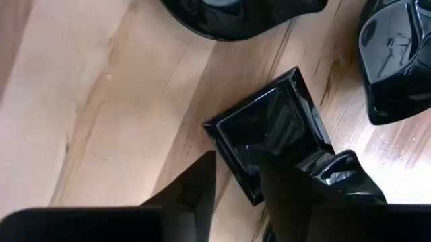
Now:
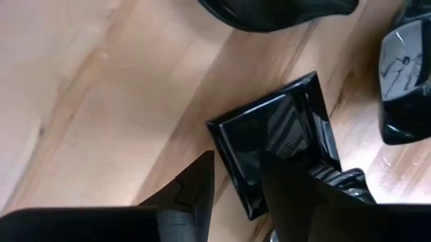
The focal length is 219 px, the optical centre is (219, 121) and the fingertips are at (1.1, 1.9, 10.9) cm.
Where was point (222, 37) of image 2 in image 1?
[209, 46]
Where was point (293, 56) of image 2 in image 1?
[278, 53]
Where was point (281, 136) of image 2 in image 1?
[275, 127]
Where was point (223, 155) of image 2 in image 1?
[223, 152]
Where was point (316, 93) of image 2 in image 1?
[301, 86]
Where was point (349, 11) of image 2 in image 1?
[320, 9]
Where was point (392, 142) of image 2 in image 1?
[381, 122]
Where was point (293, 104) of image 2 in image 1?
[283, 97]
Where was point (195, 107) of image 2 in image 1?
[193, 111]
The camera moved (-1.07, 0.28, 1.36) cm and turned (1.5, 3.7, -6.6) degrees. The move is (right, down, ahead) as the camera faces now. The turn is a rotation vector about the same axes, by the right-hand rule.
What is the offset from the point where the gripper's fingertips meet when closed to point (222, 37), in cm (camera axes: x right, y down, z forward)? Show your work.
In image 1: (209, 46)
Lens distortion: small
Without the rotation = (209, 46) rotated by (-1.5, -3.7, 6.6) degrees = (203, 51)
Shift in x = 203 − 222 = -19 px
Pixels from centre = 203 − 219 = -16 px
Depth = (focal length × move right − pixels from centre × move ahead) ÷ shift = (219 × (-1.07) − (-16) × 1.36) ÷ (-19) = (-234.33 − (-21.76)) ÷ (-19) = -212.57 ÷ (-19) = 11.2 cm
Right of the camera = (x − centre x) × depth ÷ focal length = (222 − 219) × 11.2 ÷ 219 = 0.2 cm
Down from the camera = (y − centre y) × depth ÷ focal length = (37 − 121) × 11.2 ÷ 219 = -4.3 cm
Offset = (right, down, depth) − fingertips = (0.2, -4.3, 11.2) − (1.1, 1.9, 10.9) = (-0.9, -6.2, 0.3) cm
Would the fingertips close on that exact spot? no
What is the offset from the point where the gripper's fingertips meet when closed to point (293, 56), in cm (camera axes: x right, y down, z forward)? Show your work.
In image 1: (278, 53)
Lens distortion: small
Without the rotation = (278, 53) rotated by (-1.5, -3.7, 6.6) degrees = (270, 66)
Shift in x = 270 − 293 = -23 px
Pixels from centre = 270 − 219 = 51 px
Depth = (focal length × move right − pixels from centre × move ahead) ÷ shift = (219 × (-1.07) − 51 × 1.36) ÷ (-23) = (-234.33 − 69.36) ÷ (-23) = -303.69 ÷ (-23) = 13.2 cm
Right of the camera = (x − centre x) × depth ÷ focal length = (293 − 219) × 13.2 ÷ 219 = 4.5 cm
Down from the camera = (y − centre y) × depth ÷ focal length = (56 − 121) × 13.2 ÷ 219 = -3.9 cm
Offset = (right, down, depth) − fingertips = (4.5, -3.9, 13.2) − (1.1, 1.9, 10.9) = (3.4, -5.8, 2.3) cm
Would the fingertips close on that exact spot? no
